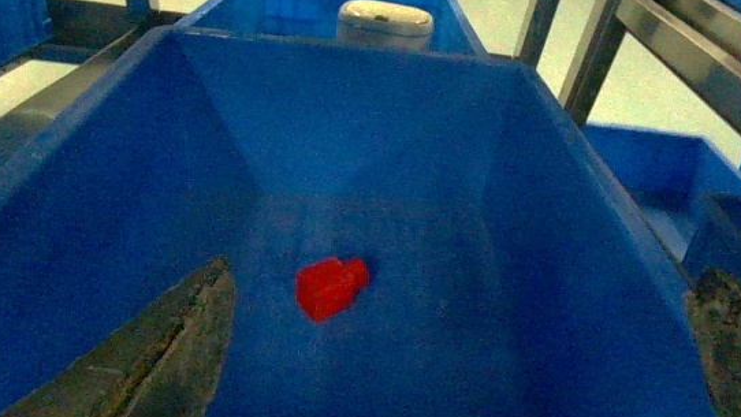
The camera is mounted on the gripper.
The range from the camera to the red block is 437 mm.
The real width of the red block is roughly 65 mm.
